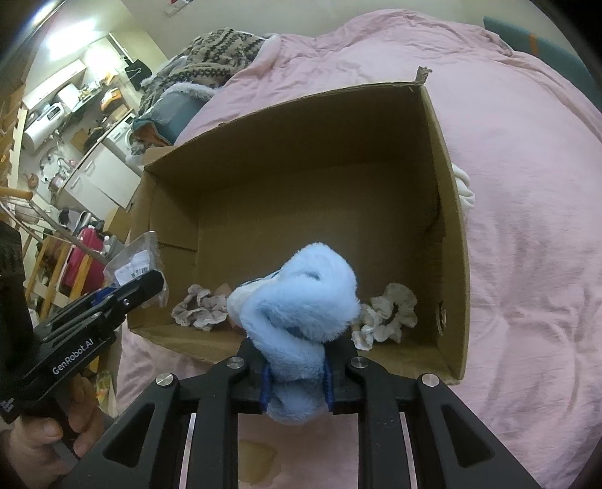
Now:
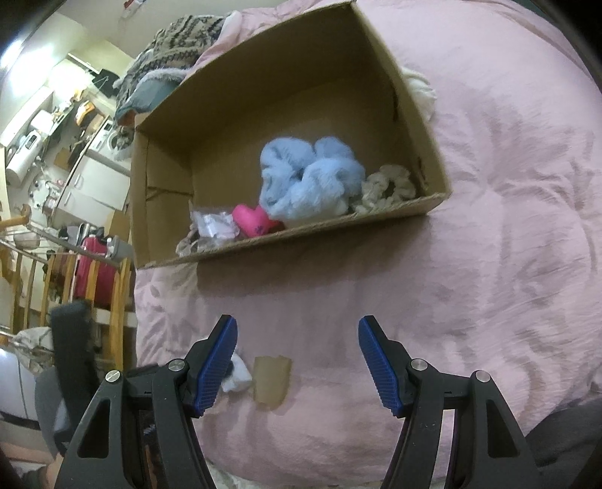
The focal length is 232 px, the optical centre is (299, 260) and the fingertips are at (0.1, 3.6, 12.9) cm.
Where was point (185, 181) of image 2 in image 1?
[190, 234]
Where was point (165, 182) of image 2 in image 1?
[168, 235]
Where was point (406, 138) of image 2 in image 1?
[434, 263]
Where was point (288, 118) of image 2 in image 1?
[311, 199]
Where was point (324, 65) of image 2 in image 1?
[363, 147]
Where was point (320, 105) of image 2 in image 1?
[348, 192]
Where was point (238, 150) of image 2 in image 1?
[247, 221]
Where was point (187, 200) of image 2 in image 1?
[190, 256]
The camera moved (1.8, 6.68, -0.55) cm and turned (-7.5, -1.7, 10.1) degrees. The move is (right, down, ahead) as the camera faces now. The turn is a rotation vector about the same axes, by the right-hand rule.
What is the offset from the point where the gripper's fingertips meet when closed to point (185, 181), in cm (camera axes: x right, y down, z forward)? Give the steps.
Match in image 1: (190, 234)
Lens distortion: too large to triangulate
Depth ≈ 28.3 cm
Right of the camera ≈ -15.9 cm
Down from the camera ≈ -11.2 cm
From the fingertips = (right, down, depth) - fingertips = (-15.9, -11.2, 28.3) - (0.1, 3.6, 12.9) = (-16.0, -14.8, 15.4) cm
Would the fingertips close on that exact spot? no
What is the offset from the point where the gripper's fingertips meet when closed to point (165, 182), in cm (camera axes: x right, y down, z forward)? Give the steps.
Match in image 1: (168, 235)
Lens distortion: too large to triangulate
Depth ≈ 25.2 cm
Right of the camera ≈ -17.3 cm
Down from the camera ≈ -10.1 cm
From the fingertips = (right, down, depth) - fingertips = (-17.3, -10.1, 25.2) - (0.1, 3.6, 12.9) = (-17.4, -13.7, 12.3) cm
Would the fingertips close on that exact spot? no
